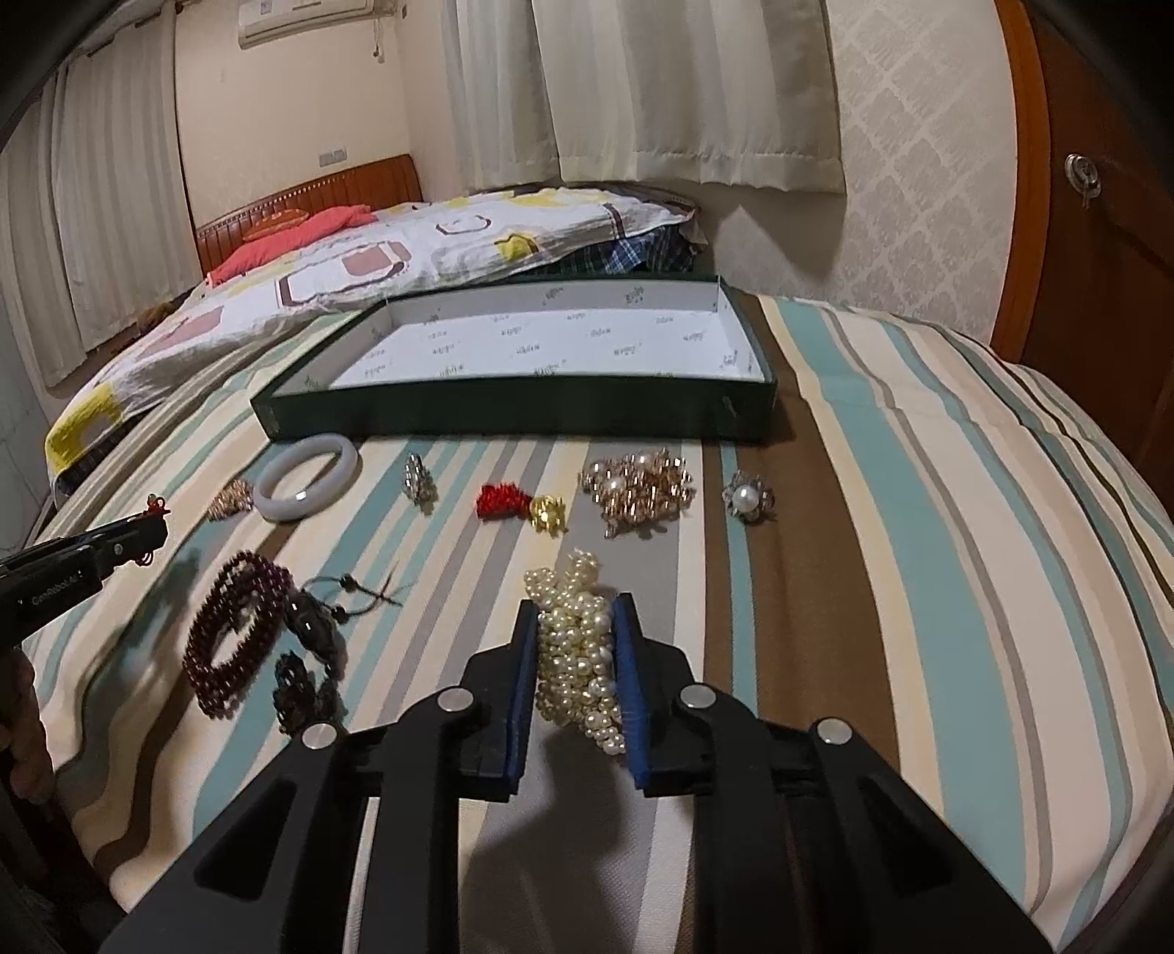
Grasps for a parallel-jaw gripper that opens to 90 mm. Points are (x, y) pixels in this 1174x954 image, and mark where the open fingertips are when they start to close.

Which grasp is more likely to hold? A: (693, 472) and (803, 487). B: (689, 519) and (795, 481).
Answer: B

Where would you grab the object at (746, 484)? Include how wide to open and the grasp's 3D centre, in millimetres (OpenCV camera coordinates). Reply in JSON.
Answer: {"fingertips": [[732, 536], [756, 474]], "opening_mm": 42, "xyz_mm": [72, 0, 180]}

